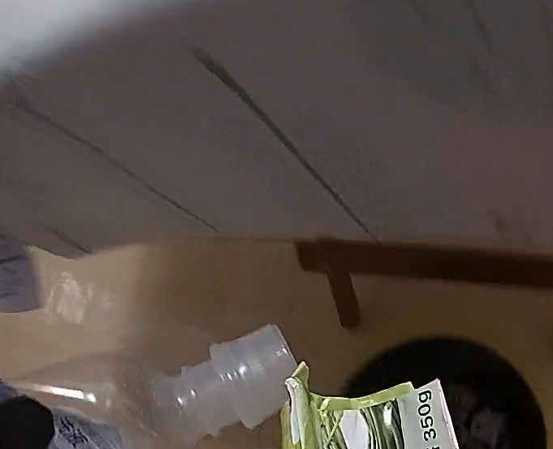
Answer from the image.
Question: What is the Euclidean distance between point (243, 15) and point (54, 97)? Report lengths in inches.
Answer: 2.9 in

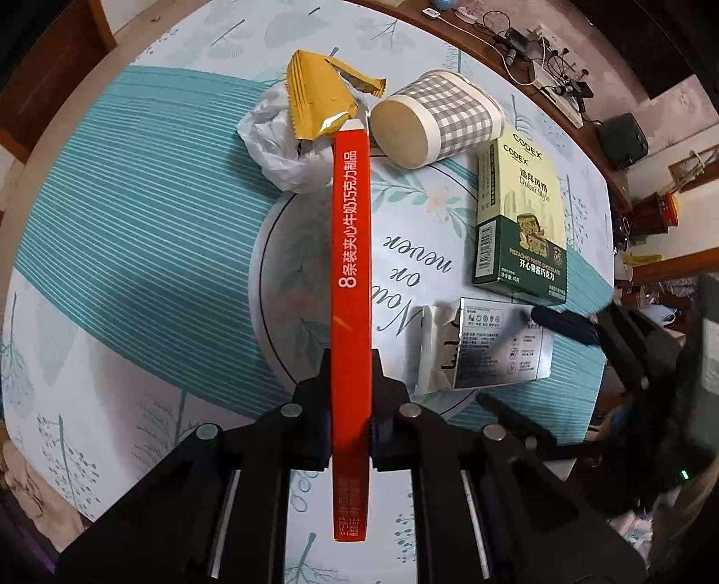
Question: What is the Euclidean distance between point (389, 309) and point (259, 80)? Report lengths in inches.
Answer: 8.2 in

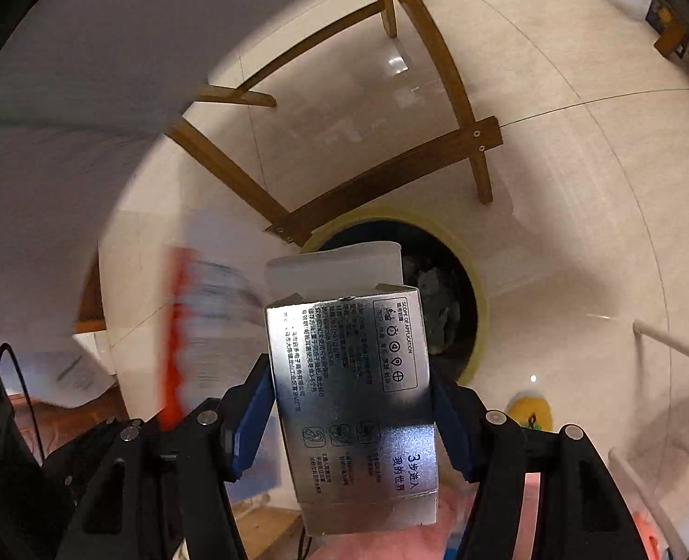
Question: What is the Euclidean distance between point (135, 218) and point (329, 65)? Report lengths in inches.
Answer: 44.3 in

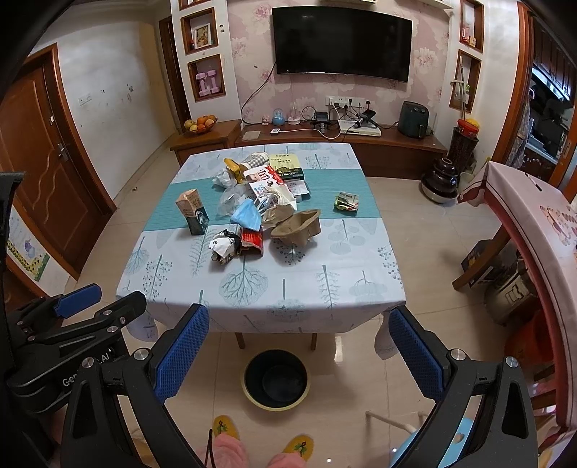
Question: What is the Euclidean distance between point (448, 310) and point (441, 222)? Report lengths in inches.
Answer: 29.7 in

